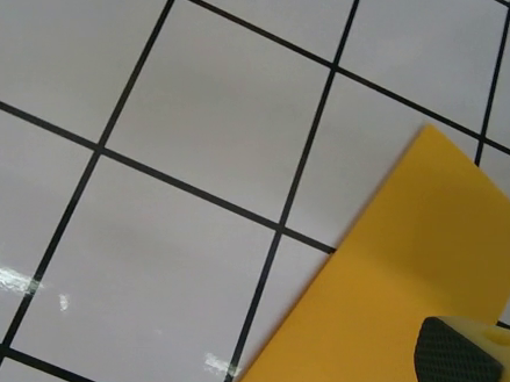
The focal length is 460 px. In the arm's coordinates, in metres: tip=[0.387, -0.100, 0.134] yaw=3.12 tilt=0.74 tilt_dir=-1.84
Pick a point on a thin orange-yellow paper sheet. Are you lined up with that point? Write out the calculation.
Thin orange-yellow paper sheet: pixel (439, 245)
Spot straight below the gripper: (133, 309)
Error right in the image ≈ 0.165 m
Error up in the image ≈ 0.032 m
Image right, in the arm's axes = (cos(yaw), sin(yaw)) = (cos(3.12), sin(3.12)) = (-1.000, 0.022)
Image up, in the arm's axes = (-sin(yaw), cos(yaw)) = (-0.022, -1.000)
Move = error right · image right + error up · image up = 0.165 · (-1.000, 0.022) + 0.032 · (-0.022, -1.000) = (-0.166, -0.028) m
Target = tip + move = (0.387, -0.100) + (-0.166, -0.028) = (0.221, -0.128) m
Distance to move = √((-0.166)² + (-0.028)²) = 0.168 m
Lined up (within 0.02 m)? 0.168 ≥ 0.02, so no
